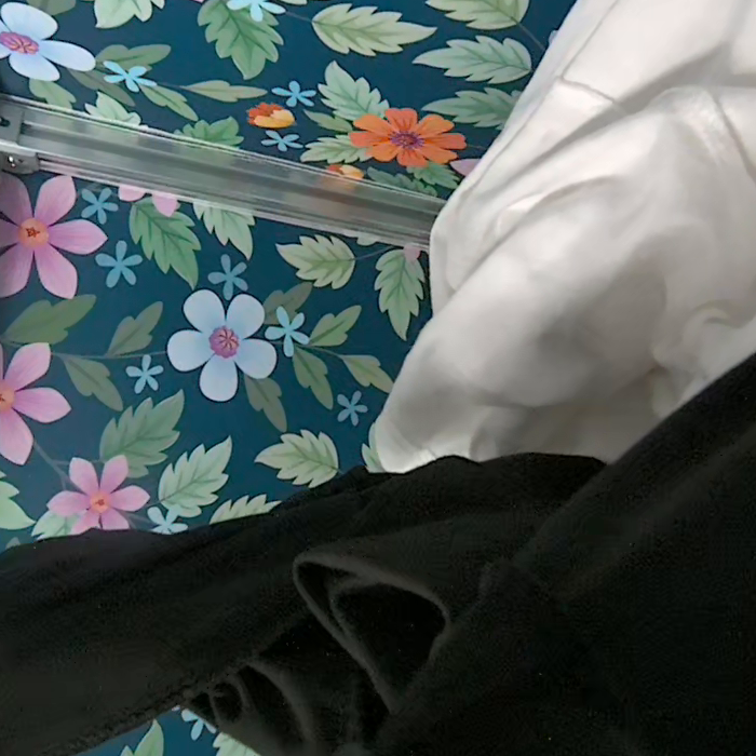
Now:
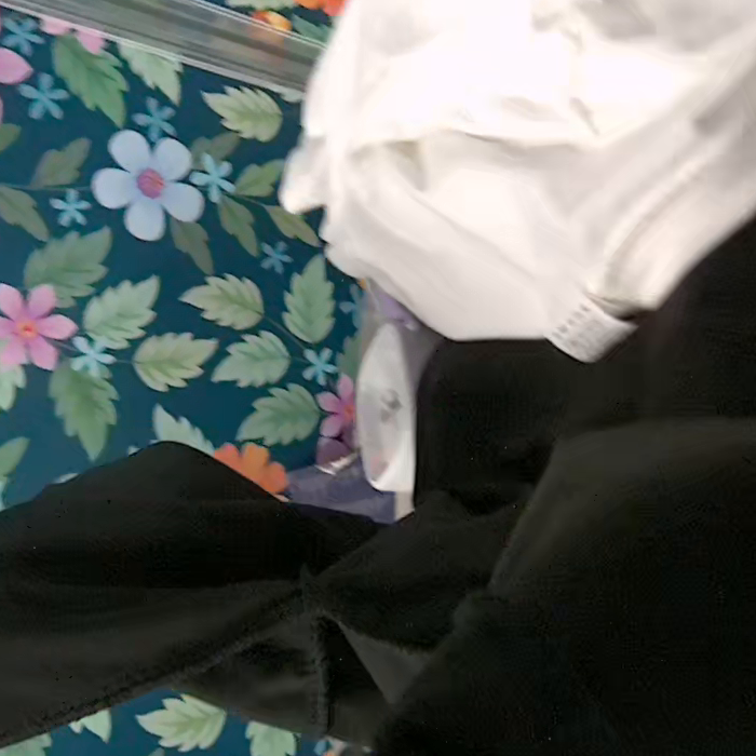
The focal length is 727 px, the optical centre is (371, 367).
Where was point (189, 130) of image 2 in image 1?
[262, 284]
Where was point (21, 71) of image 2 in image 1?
[97, 241]
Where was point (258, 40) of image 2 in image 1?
[331, 190]
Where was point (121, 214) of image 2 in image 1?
[195, 376]
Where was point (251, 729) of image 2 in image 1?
out of view
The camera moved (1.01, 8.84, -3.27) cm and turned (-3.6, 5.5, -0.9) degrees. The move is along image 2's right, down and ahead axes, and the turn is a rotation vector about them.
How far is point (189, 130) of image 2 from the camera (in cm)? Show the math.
Match in image 1: (262, 284)
Lens distortion: small, but non-square pixels can throw off triangulation
Estimated depth ≈ 63.6 cm
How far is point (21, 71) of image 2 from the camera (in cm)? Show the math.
Match in image 1: (97, 241)
Lens distortion: small, but non-square pixels can throw off triangulation
Estimated depth ≈ 57.9 cm
